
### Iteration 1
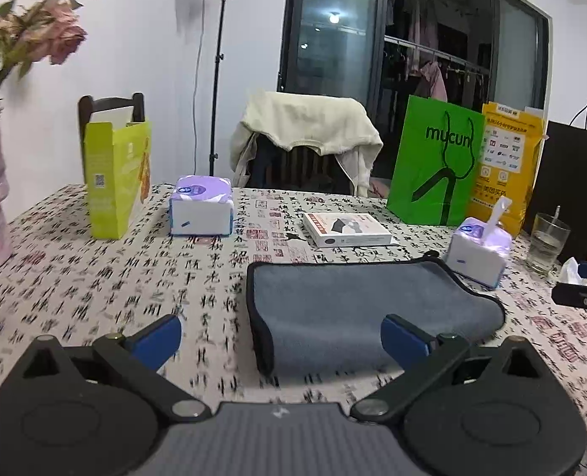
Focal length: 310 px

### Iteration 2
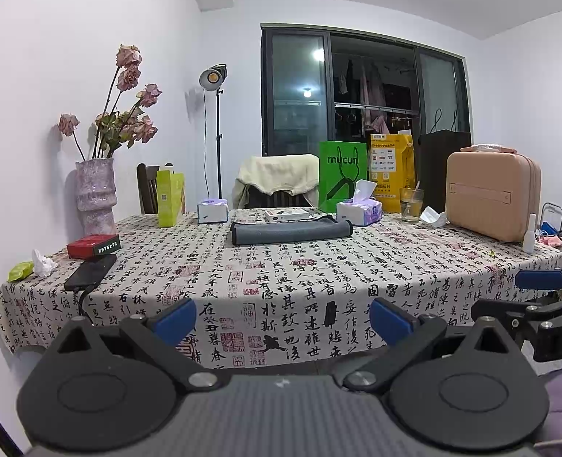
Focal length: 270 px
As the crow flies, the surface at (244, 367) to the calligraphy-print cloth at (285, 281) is 15.0 cm.
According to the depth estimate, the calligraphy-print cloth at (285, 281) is 41.0 cm from the camera.
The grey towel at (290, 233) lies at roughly 62.2 cm from the camera.
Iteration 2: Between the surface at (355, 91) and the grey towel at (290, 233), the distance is 342.3 cm.
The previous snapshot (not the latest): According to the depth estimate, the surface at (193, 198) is 44.4 cm from the camera.
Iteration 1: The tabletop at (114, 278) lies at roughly 34.1 cm from the camera.
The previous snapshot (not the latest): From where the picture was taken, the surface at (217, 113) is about 162.9 cm away.
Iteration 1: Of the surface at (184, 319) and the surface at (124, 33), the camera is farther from the surface at (124, 33).
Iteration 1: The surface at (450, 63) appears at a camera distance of 250.2 cm.
